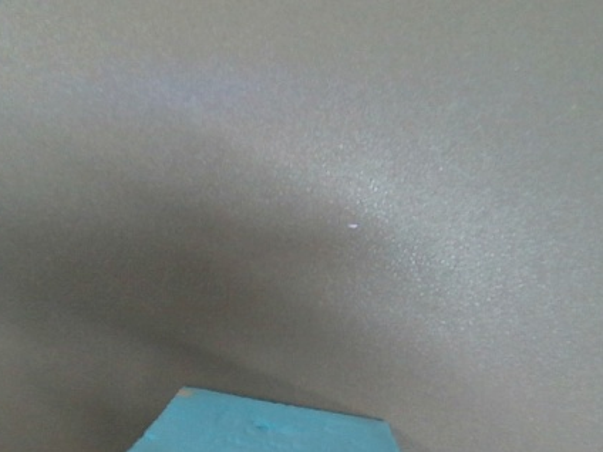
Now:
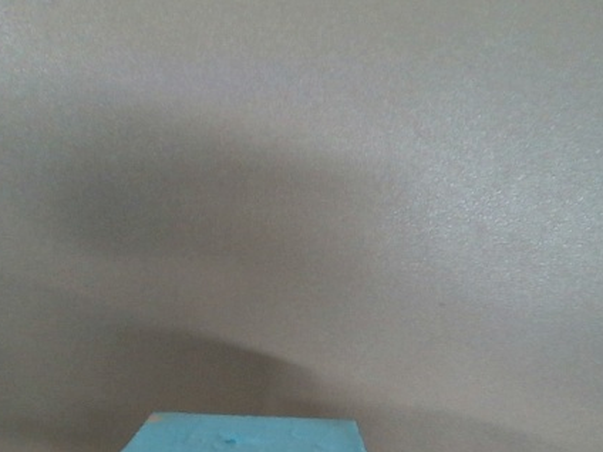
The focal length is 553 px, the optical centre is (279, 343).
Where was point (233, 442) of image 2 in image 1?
moved
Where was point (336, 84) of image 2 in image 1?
out of view
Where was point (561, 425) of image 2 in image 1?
out of view
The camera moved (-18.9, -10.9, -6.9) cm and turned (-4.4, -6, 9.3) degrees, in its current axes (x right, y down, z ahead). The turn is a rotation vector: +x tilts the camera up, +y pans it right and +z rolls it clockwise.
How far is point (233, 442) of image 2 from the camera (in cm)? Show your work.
Same point in image 1: it moved, so can't triangulate
Estimated depth ~ 13.4 cm
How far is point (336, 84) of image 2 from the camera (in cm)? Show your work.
Same point in image 1: out of view, so can't triangulate
Estimated depth ~ 18.8 cm
